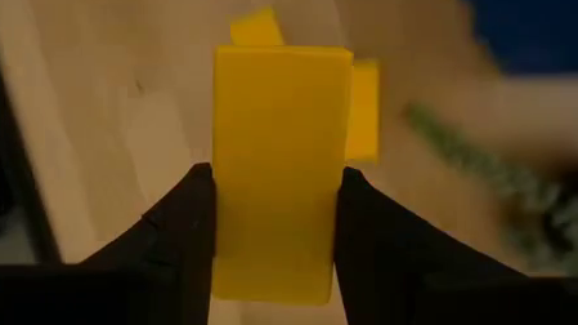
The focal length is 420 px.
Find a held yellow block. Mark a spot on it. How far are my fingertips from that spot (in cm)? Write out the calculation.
Where the fingertips would meet: pixel (274, 184), depth ≈ 10.9 cm
Held yellow block: pixel (278, 138), depth ≈ 9.2 cm
Ahead = object depth - fingertip depth = 9.2 - 10.9 = -1.7 cm
Right of the fingertips ≈ -0.1 cm
Down from the fingertips ≈ -1.3 cm
Distance = √(ahead² + right² + down²) = √((-1.7)² + (-0.1)² + (-1.3)²) = 2.1 cm
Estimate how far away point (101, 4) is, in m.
0.297
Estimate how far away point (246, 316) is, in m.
0.302
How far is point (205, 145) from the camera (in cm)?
29.7
